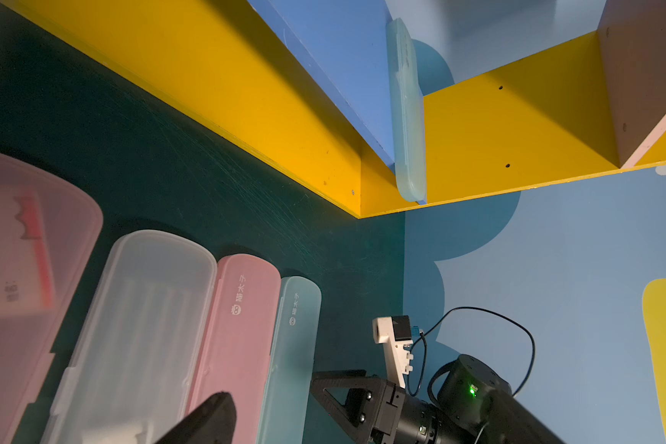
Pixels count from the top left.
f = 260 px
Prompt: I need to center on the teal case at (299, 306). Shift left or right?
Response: Left.

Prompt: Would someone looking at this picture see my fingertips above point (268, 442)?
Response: Yes.

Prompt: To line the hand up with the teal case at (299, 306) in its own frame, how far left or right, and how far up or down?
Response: 8cm to the left and 12cm down.

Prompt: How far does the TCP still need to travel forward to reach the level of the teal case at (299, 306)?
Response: 20cm.

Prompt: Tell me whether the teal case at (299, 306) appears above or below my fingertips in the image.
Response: Above.

